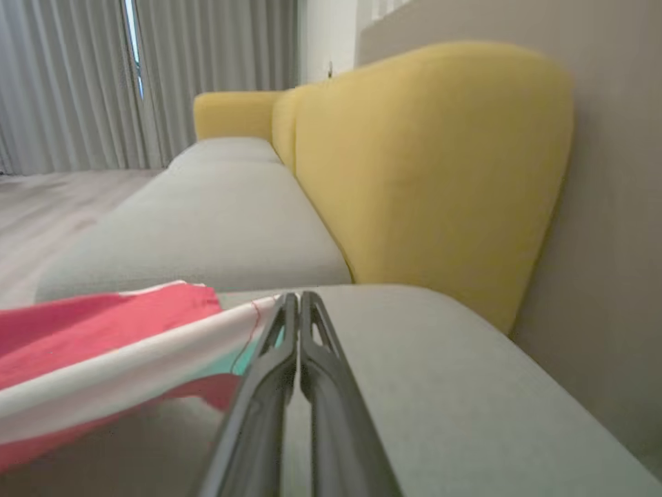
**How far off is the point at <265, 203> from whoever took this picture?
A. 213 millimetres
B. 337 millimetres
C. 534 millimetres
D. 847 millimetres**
D

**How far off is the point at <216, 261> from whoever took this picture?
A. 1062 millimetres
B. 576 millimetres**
B

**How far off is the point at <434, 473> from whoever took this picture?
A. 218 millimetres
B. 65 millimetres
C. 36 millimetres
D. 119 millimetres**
A

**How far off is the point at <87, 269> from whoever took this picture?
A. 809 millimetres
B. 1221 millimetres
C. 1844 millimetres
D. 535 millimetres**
D

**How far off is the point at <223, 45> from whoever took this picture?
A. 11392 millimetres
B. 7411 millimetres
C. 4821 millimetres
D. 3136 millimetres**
D

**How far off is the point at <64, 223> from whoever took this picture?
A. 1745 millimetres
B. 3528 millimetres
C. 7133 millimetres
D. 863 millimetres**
A

